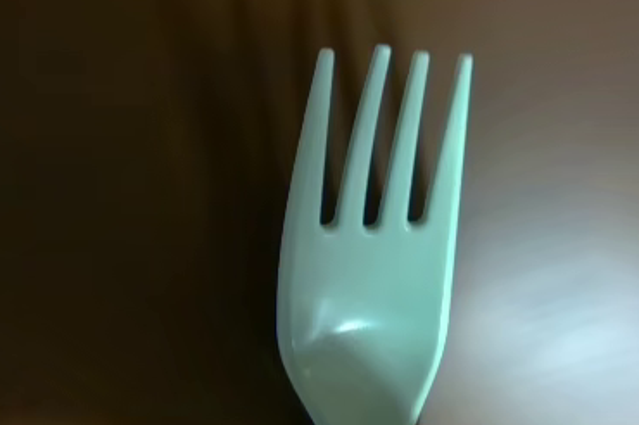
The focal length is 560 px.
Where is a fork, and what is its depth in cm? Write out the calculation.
Position in the image: (365, 273)
Endpoints: (277, 306), (447, 324)
Apparent size = √((447 − 277)² + (324 − 306)²) = 171 px
Physical size ≈ 2.5 cm
Distance from the camera = focal length × physical size / apparent size = 560 × 2.5 / 171 = 8.2 cm
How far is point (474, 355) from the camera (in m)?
0.092
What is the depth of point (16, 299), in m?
0.087
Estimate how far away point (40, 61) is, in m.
0.076
